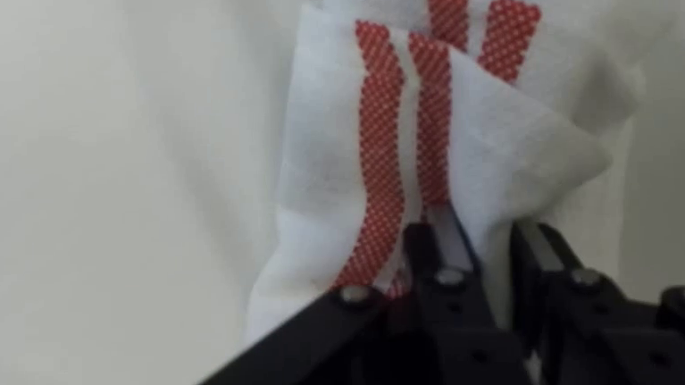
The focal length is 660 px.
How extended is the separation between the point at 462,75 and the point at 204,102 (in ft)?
0.30

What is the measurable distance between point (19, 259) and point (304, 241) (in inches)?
4.69

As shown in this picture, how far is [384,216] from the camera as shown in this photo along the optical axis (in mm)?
162

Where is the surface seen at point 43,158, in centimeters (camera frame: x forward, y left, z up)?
(22.1, 10.0, 1.1)

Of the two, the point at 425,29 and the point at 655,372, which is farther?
the point at 425,29

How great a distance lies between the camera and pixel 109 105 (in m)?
0.21

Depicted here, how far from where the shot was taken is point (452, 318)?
0.12 meters

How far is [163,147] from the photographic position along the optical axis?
21.1cm

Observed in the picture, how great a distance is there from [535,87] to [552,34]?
12mm

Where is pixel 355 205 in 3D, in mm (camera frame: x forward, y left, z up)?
(165, -3, -3)

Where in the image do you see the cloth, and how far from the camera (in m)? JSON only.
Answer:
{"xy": [317, 141], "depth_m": 0.165}

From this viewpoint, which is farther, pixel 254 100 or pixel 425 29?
pixel 254 100

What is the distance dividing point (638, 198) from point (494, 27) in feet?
0.24

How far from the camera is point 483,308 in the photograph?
119mm

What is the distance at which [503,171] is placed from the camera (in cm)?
14.4

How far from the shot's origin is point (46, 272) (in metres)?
0.23

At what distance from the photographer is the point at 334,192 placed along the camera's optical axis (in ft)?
0.55

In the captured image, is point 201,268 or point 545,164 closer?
point 545,164
